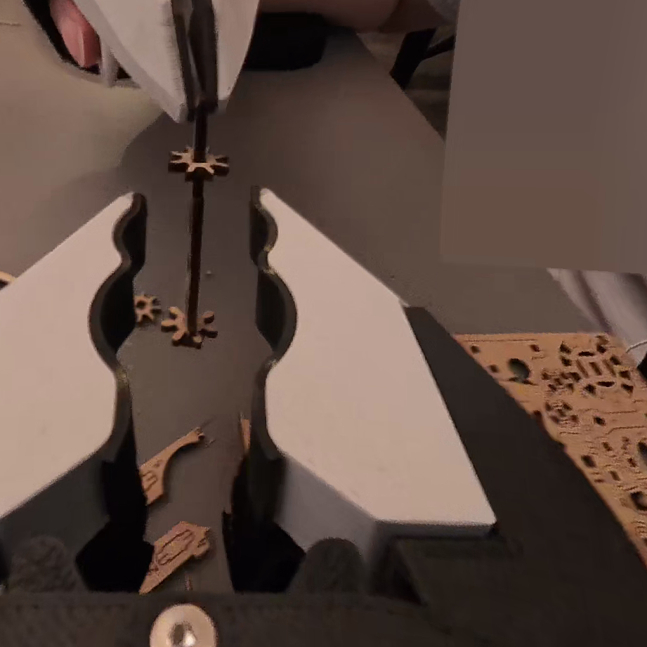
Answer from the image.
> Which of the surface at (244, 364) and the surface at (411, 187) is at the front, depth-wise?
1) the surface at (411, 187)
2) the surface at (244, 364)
2) the surface at (244, 364)
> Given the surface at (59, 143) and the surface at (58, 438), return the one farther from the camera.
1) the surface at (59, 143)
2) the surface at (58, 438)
1) the surface at (59, 143)
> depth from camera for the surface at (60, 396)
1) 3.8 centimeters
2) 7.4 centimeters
2) 7.4 centimeters
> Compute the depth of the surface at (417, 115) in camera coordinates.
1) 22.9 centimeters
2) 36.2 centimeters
2) 36.2 centimeters
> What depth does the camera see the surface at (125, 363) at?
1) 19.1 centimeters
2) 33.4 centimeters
1) 19.1 centimeters
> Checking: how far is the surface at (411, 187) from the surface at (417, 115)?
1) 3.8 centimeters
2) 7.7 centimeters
2) 7.7 centimeters
